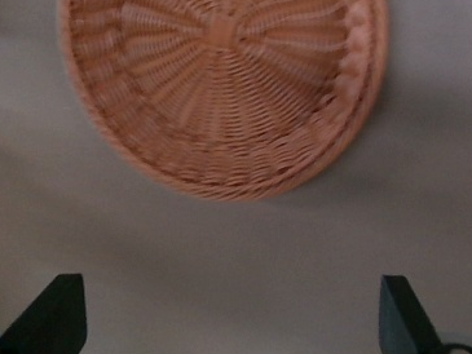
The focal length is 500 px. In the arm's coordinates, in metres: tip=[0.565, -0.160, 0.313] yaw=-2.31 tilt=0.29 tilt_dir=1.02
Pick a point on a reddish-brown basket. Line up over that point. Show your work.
Reddish-brown basket: pixel (223, 18)
Going straight down, the gripper lands at: (345, 119)
Error right in the picture ~ -0.117 m
Error up in the picture ~ 0.078 m
Picture right, in the arm's axes = (cos(yaw), sin(yaw)) = (cos(-2.31), sin(-2.31)) = (-0.674, -0.739)
Picture up, in the arm's axes = (-sin(yaw), cos(yaw)) = (0.739, -0.674)
Move = error right * picture right + error up * picture up = -0.117 * (-0.674, -0.739) + 0.078 * (0.739, -0.674) = (0.137, 0.034) m
New position = tip + move = (0.565, -0.160) + (0.137, 0.034) = (0.702, -0.126) m
Length of the move = sqrt(0.137**2 + 0.034**2) = 0.141 m
Already lined up (within 0.02 m)? 0.141 >= 0.02, so no
